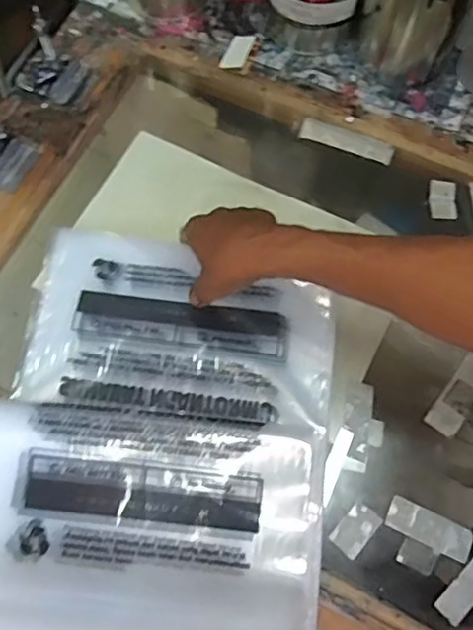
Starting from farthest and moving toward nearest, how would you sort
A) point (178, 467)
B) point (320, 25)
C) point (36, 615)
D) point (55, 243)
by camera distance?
point (320, 25)
point (55, 243)
point (178, 467)
point (36, 615)

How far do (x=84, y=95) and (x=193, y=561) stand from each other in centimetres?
50.4

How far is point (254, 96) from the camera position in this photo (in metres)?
0.697

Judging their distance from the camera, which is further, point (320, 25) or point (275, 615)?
point (320, 25)

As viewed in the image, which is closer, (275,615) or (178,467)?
(275,615)

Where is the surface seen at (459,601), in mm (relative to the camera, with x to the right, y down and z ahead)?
(177, 227, 503)

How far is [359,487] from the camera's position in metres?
0.538

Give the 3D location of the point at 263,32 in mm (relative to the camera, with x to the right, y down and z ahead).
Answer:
(31, -334, 710)

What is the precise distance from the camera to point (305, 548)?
507 mm

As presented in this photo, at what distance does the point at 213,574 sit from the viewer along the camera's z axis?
490 millimetres

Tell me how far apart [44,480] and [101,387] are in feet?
0.304

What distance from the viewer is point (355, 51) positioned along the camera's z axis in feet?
2.279

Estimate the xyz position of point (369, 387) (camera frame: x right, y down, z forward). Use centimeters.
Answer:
(12.0, 6.5, 56.3)

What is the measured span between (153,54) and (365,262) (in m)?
0.430

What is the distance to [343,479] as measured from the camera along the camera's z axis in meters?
0.539

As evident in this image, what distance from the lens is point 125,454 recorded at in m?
0.519

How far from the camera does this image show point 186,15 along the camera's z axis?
0.715 m

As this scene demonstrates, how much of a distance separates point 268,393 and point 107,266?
0.657 ft

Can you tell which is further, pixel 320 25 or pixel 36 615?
pixel 320 25

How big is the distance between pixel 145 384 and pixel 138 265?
0.120 m

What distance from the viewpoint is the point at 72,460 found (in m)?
0.519

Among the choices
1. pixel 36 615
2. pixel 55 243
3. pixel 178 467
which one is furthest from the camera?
pixel 55 243

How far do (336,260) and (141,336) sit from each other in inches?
8.89
